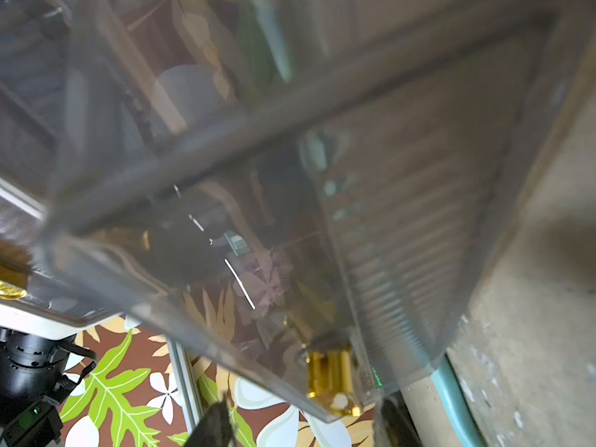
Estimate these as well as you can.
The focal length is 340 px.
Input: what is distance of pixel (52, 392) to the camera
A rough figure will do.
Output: It's about 35 centimetres away.
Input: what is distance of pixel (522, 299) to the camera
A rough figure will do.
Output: It's about 10 centimetres away.
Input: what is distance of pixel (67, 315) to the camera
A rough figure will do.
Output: It's about 25 centimetres away.
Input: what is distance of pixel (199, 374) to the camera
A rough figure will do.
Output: It's about 75 centimetres away.
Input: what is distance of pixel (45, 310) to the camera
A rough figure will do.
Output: It's about 23 centimetres away.
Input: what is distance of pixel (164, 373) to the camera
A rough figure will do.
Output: It's about 76 centimetres away.
